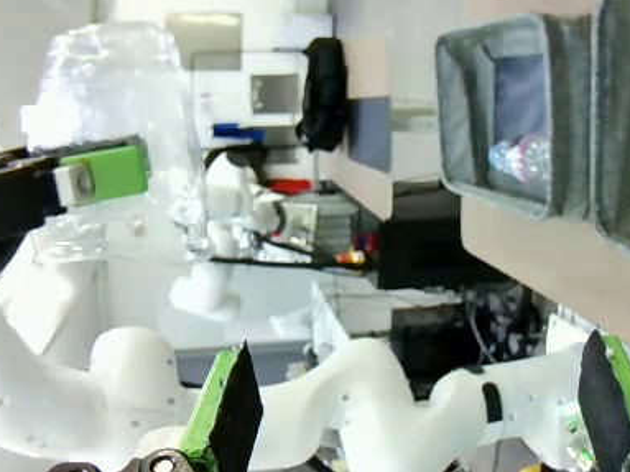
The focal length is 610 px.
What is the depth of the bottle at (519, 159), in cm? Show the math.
Physical size ≈ 5.0 cm
Opposite edges: (519, 138), (519, 181)
Size in pixels = 181 - 138 = 43 px
Depth = focal length · physical size / size in pixels = 610 · 5.0 / 43 = 70.9 cm
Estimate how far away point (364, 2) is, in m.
4.571
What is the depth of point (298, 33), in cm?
553.2
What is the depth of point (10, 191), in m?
0.215
